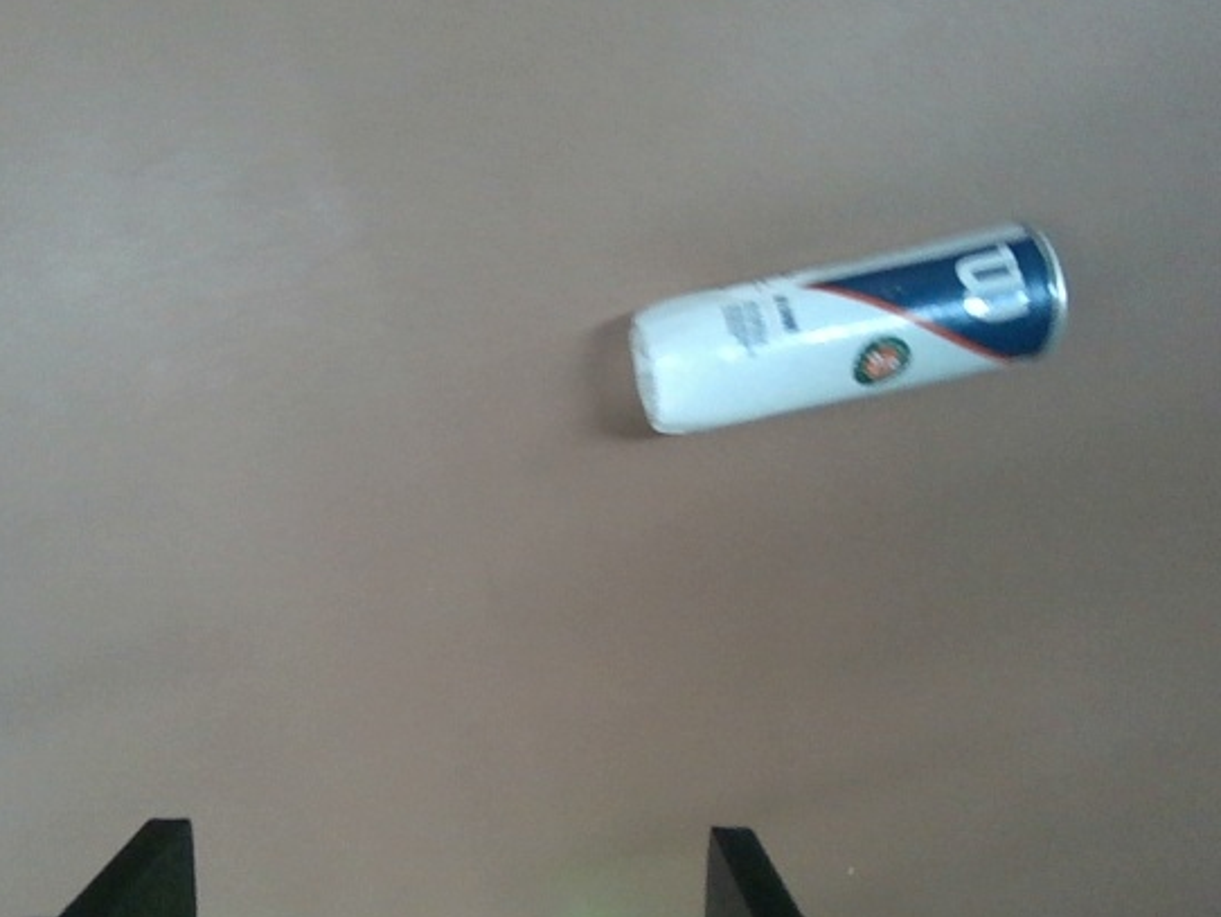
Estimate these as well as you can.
**Question:** What's the real length of the can, longest dimension?
**Answer:** The longest visible dimension of the can is 219 millimeters.

**Question:** please estimate depth for the can
**Answer:** The can has a depth from the camera of 440 millimeters.

**Question:** Tell me how wide the can is.
**Answer:** A grasp on the can requires a jaw opening of about 70 millimeters.

